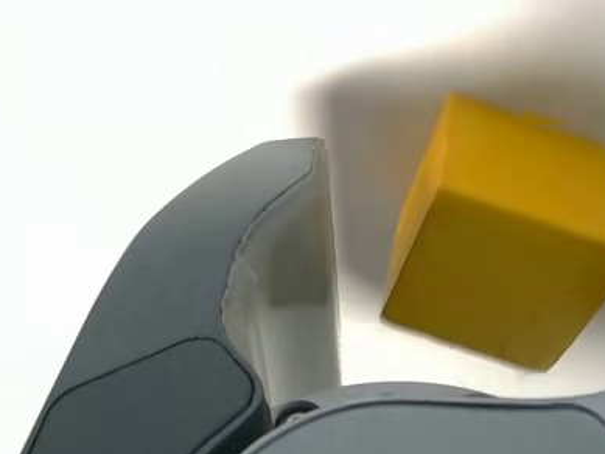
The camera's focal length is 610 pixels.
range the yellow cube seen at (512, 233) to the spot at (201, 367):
7.0 cm
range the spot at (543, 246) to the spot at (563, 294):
1.3 cm
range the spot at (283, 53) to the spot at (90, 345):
9.4 cm
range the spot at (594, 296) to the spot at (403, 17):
7.2 cm
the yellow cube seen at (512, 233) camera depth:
11.6 cm
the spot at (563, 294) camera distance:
12.2 cm
